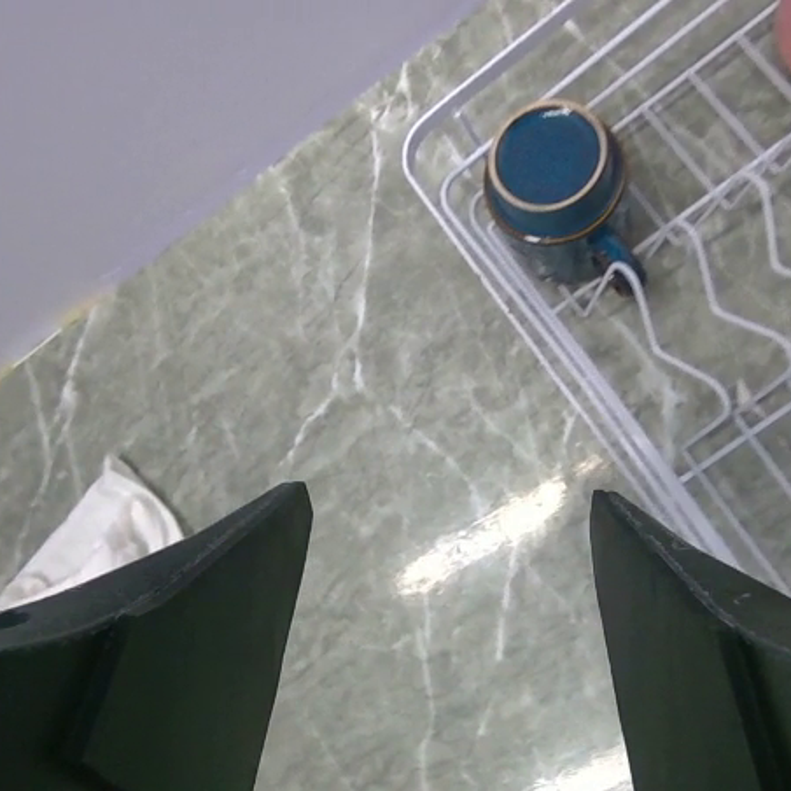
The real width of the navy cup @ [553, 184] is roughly 0.058 metres.
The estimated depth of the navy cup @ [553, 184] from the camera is 0.286 metres.
